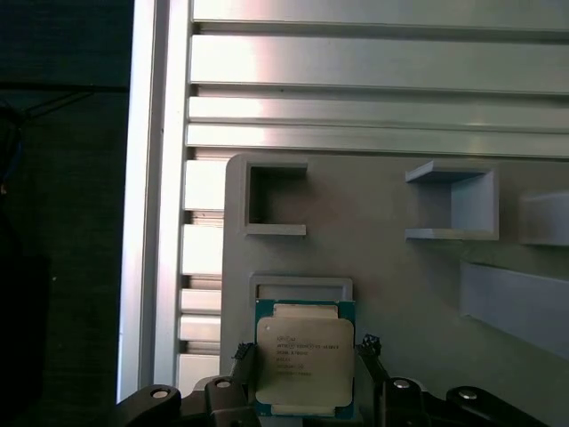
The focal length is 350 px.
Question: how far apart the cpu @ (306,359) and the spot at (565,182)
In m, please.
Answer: about 0.188 m

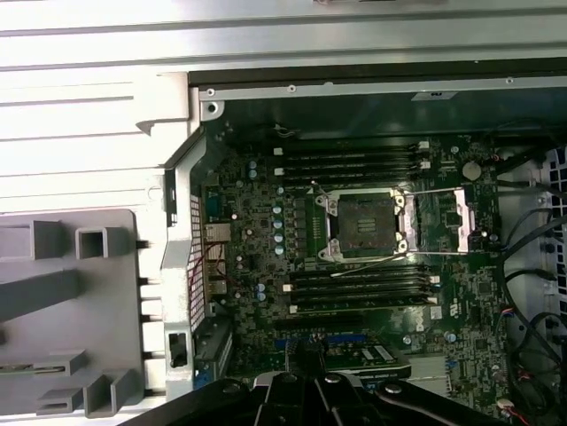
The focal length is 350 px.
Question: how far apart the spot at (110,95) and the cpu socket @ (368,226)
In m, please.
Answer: about 0.311 m

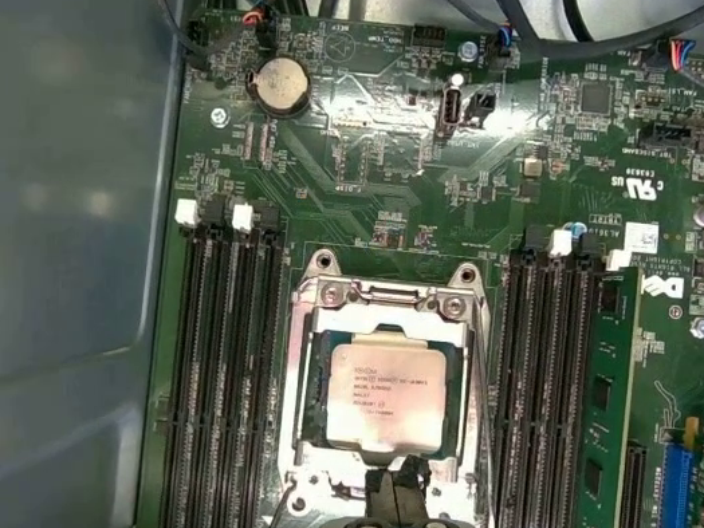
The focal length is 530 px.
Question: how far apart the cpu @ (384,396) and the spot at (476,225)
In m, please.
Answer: about 0.074 m

